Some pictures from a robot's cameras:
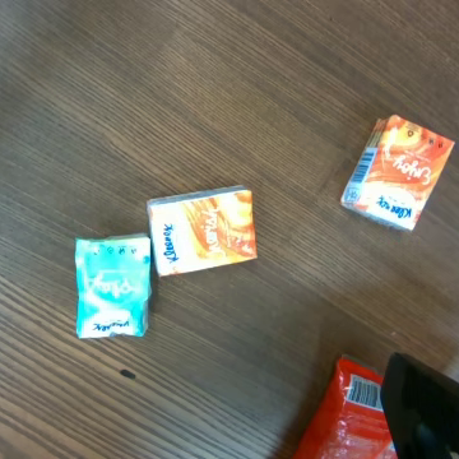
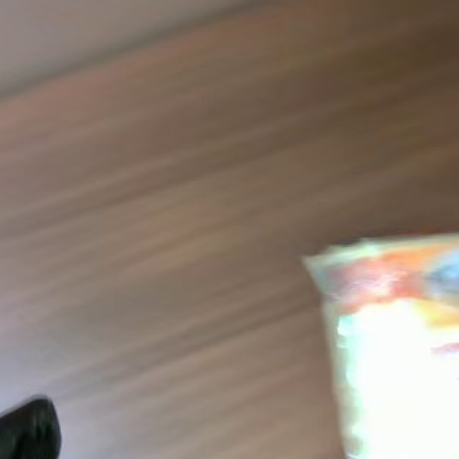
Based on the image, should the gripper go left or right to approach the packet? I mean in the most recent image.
right
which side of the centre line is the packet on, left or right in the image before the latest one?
left
